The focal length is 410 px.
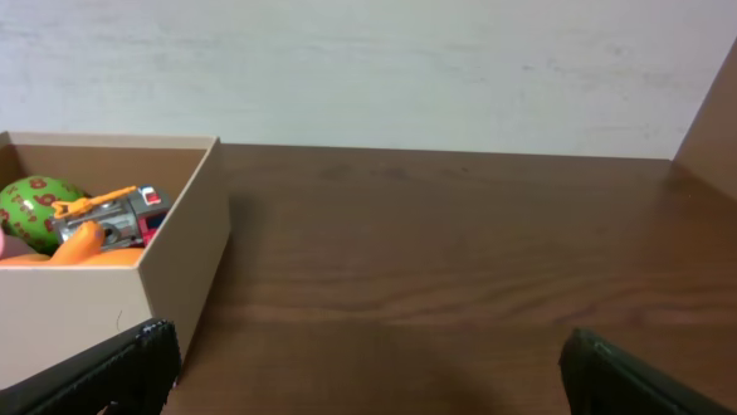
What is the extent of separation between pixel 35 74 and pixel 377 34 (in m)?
0.480

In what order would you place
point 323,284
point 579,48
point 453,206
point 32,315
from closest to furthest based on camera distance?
point 32,315
point 323,284
point 453,206
point 579,48

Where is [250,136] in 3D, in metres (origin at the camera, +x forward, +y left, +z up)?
(0.619, 0.179, 0.108)

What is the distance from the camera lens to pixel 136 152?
0.372m

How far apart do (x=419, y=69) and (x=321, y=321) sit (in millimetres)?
397

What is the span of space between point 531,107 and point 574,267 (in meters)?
0.300

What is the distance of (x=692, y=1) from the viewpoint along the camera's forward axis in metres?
0.543

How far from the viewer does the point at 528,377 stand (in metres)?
0.287

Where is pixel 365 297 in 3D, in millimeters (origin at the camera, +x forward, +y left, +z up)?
(348, 3, -77)

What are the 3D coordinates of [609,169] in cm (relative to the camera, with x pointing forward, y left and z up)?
(61.6, -36.5, 5.8)

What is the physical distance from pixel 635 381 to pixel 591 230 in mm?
438

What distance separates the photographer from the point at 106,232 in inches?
11.77

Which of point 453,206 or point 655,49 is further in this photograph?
point 655,49

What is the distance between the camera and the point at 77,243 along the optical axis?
27.8 centimetres

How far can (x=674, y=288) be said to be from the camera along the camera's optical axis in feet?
1.244

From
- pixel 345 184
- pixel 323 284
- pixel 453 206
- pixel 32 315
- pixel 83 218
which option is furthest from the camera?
pixel 345 184

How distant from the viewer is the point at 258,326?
0.314 m

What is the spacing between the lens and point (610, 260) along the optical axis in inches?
16.16

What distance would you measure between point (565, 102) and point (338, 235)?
0.418 metres

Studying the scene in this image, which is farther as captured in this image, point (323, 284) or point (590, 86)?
point (590, 86)

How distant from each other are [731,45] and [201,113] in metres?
0.763

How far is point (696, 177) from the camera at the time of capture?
23.89 inches

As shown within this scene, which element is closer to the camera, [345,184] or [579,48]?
[345,184]
